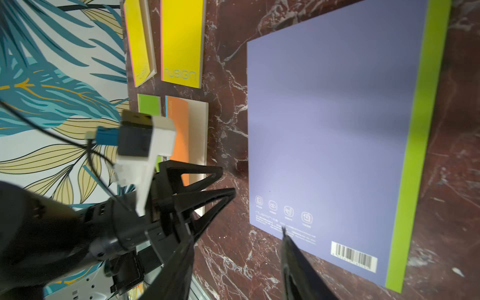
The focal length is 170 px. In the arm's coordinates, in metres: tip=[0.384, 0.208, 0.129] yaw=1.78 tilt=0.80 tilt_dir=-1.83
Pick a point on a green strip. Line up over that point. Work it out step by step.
Green strip: at (416, 155)
Where the gripper would land: (310, 187)
Gap right in the picture ≈ 0.073 m
Gap up in the picture ≈ 0.042 m
Picture right, in the arm's axes = (cos(yaw), sin(yaw)) = (cos(1.78), sin(1.78)) = (-0.208, 0.978)
Picture up, in the arm's axes = (-sin(yaw), cos(yaw)) = (-0.978, -0.208)
Move = gap right × picture right + gap up × picture up = 0.073 × (-0.208, 0.978) + 0.042 × (-0.978, -0.208) = (-0.056, 0.063) m
Target = tip + move = (0.384, 0.208) + (-0.056, 0.063) = (0.328, 0.271) m
Length of the move = √((-0.056)² + 0.063²) = 0.084 m
Lined up before moving (within 0.02 m)? 0.084 ≥ 0.02, so no
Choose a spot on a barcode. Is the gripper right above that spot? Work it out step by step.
Barcode: at (354, 256)
Where the gripper would land: (310, 187)
Gap right in the picture ≈ 0.043 m
Gap up in the picture ≈ -0.054 m
Picture right, in the arm's axes = (cos(yaw), sin(yaw)) = (cos(1.78), sin(1.78)) = (-0.208, 0.978)
Picture up, in the arm's axes = (-sin(yaw), cos(yaw)) = (-0.978, -0.208)
Move = gap right × picture right + gap up × picture up = 0.043 × (-0.208, 0.978) + (-0.054) × (-0.978, -0.208) = (0.044, 0.053) m
Target = tip + move = (0.384, 0.208) + (0.044, 0.053) = (0.428, 0.261) m
Length of the move = √(0.044² + 0.053²) = 0.069 m
Lined up (within 0.02 m)? 0.069 ≥ 0.02, so no
